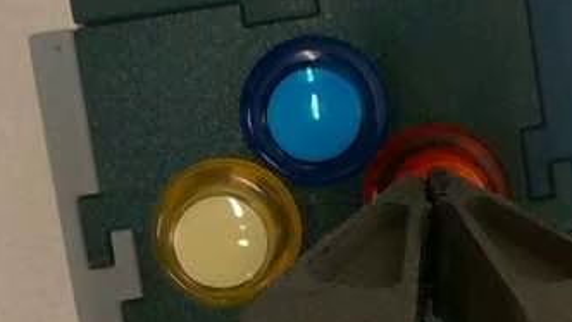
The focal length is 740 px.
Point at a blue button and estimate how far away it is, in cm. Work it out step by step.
Position in the image: (317, 111)
Edges: (271, 93), (356, 135)
Apparent span = sqrt((356 - 271)^2 + (135 - 93)^2) = 95 px
Physical span: about 2.0 cm
Distance from the camera = focal length * physical span / apparent span = 740 * 2.0 / 95 = 15.6 cm
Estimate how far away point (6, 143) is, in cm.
25.0
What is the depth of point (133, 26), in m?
0.16
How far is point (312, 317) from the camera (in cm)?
7.8
